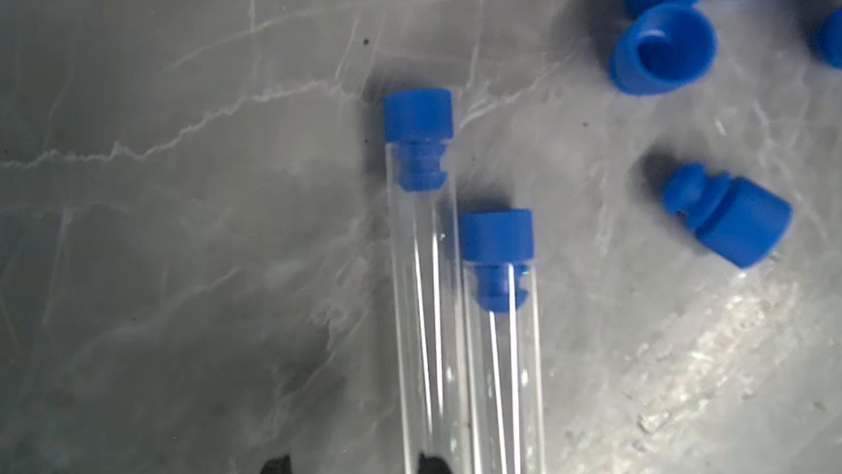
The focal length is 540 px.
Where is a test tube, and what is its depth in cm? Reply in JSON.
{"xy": [493, 233], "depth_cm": 11.4}
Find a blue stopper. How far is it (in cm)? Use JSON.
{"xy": [736, 217], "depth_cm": 10.7}
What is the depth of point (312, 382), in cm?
13.1
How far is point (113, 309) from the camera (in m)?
0.138
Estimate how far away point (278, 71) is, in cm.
13.3
